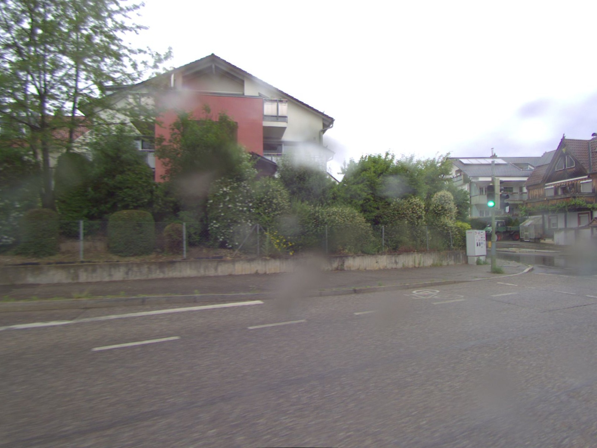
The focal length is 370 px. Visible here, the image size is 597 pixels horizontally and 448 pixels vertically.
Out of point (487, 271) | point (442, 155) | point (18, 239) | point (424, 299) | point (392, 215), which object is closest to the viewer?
point (424, 299)

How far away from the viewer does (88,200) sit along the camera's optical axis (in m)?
10.4

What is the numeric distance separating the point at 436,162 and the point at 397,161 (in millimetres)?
4496

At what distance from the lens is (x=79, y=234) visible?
31.3ft

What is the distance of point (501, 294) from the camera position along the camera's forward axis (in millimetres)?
8242

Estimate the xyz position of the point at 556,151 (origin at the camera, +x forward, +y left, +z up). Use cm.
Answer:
(3482, -2451, 664)

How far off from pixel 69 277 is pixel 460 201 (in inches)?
677

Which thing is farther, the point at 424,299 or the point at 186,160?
the point at 186,160

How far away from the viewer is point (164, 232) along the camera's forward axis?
1049 cm

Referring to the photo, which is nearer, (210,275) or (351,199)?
(210,275)

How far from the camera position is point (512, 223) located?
131 feet

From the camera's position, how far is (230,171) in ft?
35.8

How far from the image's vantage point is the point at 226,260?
10.7 meters

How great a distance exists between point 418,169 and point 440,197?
261 centimetres

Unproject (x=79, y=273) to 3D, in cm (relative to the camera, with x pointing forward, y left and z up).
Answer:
(887, 527, -115)

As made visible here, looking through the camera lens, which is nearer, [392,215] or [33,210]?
[33,210]

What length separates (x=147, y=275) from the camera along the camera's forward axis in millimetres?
9614

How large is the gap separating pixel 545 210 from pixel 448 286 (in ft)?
109

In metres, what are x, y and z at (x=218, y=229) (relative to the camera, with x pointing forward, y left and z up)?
(11.12, 2.41, -0.15)

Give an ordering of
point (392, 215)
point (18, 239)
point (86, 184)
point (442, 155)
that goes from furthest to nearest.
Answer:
point (442, 155) > point (392, 215) > point (86, 184) > point (18, 239)

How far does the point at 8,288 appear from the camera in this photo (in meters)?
7.81

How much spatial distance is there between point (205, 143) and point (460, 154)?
50.3 m

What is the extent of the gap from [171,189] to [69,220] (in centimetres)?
282
